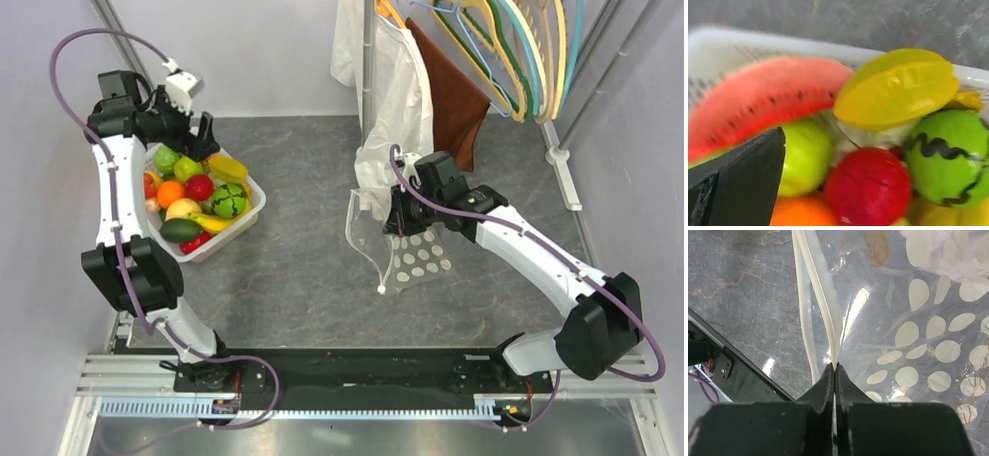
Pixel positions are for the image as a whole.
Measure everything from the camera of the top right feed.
TCP to the glossy red round toy fruit at <868, 188> along tool axis: 34mm
the green dark-striped melon at <953, 157> L/R: right
the yellow star-shaped fruit at <895, 88> sideways correction: 5mm right
